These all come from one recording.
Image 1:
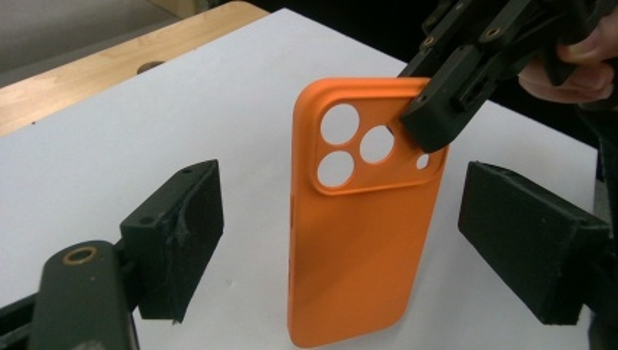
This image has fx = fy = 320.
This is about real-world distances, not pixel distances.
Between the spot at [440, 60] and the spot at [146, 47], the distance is 43.0 cm.
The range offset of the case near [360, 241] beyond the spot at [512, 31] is 3.7 cm.
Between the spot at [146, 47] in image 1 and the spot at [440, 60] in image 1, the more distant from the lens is the spot at [146, 47] in image 1.
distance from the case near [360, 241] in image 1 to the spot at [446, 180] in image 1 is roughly 21.3 cm
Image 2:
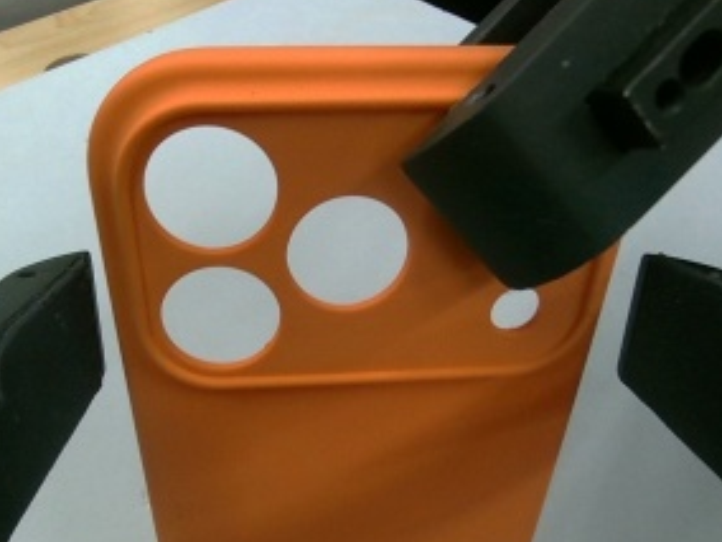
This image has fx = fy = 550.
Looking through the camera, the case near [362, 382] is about 6.5 cm away.
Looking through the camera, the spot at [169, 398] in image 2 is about 6.3 cm away.
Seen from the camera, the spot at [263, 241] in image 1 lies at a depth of 25.7 cm.
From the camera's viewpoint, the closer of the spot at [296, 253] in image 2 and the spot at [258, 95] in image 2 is the spot at [258, 95] in image 2.
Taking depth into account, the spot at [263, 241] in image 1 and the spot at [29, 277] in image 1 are 16.0 cm apart.
